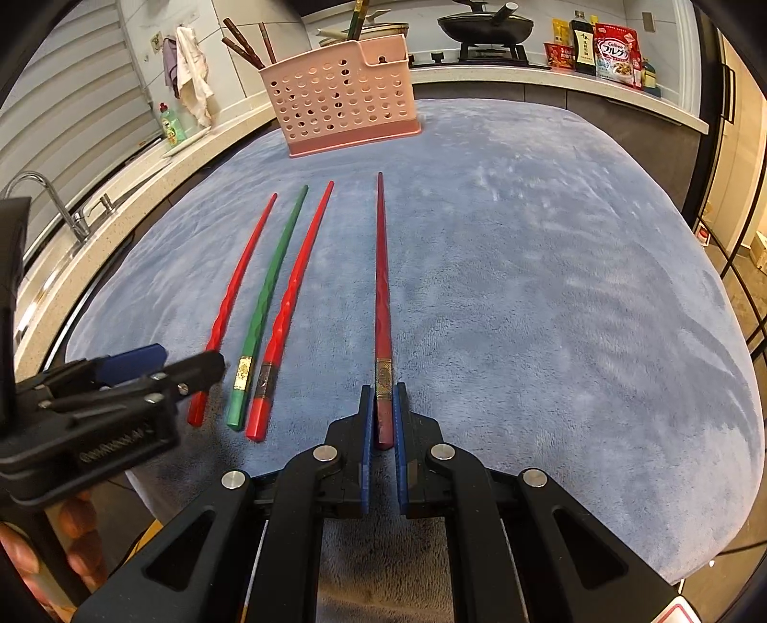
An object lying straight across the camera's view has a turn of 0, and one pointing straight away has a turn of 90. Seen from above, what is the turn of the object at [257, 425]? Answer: approx. 80°
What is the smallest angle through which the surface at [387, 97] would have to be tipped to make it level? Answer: approx. 89°
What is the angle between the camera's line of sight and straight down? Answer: approx. 41°
